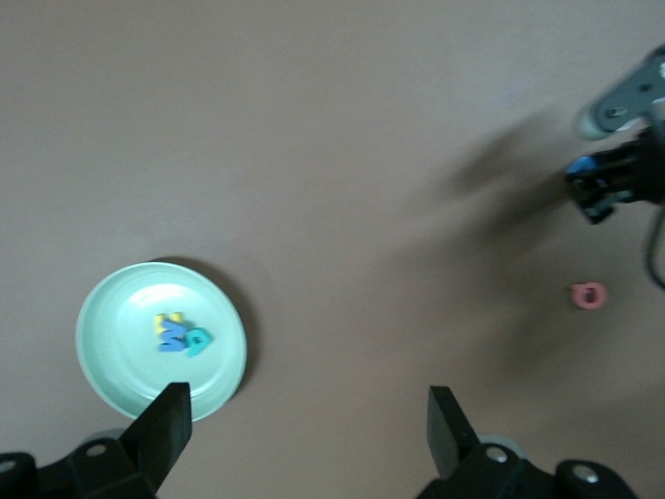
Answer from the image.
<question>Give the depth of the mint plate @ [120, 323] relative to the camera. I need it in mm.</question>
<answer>486</answer>
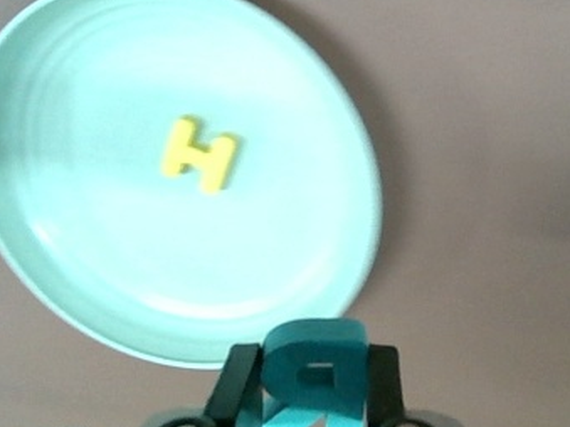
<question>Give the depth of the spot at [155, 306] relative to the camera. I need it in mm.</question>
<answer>363</answer>
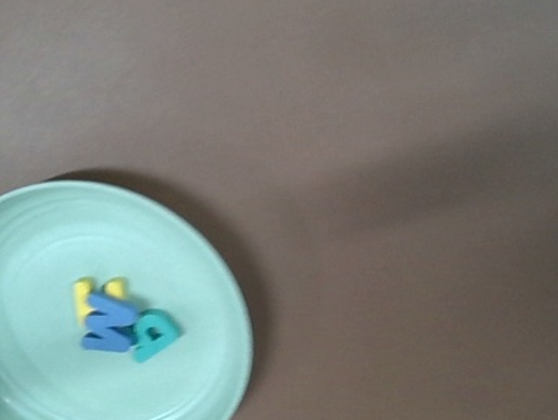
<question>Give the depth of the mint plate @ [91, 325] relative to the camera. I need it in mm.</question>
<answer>336</answer>
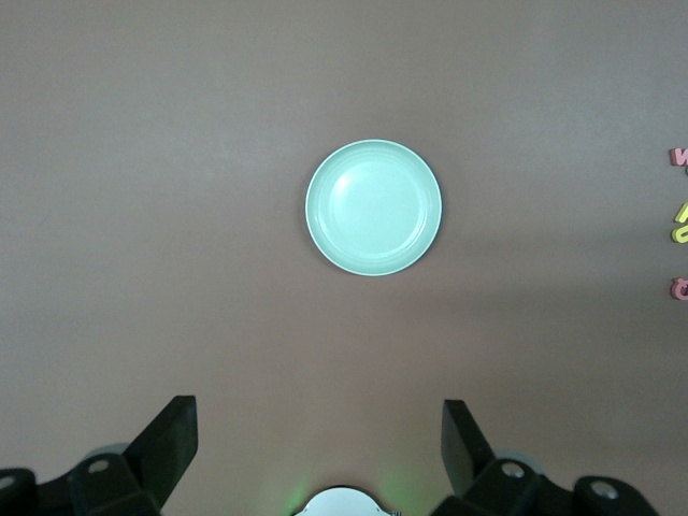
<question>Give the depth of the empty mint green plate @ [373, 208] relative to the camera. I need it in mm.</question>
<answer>632</answer>
